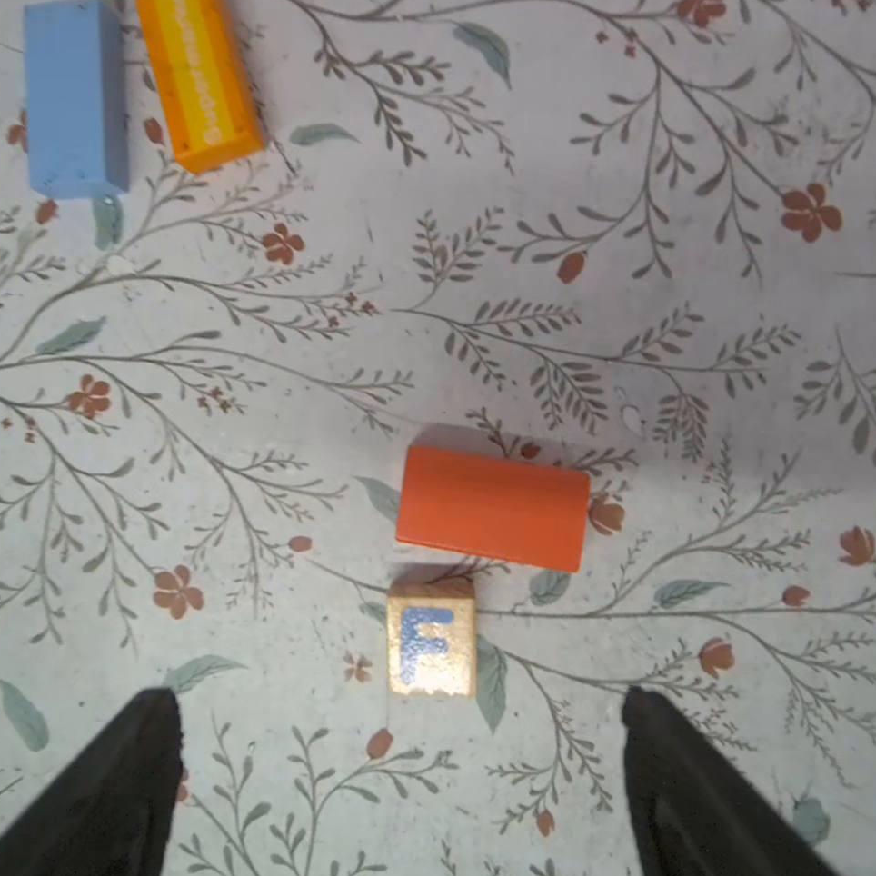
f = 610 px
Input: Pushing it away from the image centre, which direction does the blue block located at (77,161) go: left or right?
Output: Left
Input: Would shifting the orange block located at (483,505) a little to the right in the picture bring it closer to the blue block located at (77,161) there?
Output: No
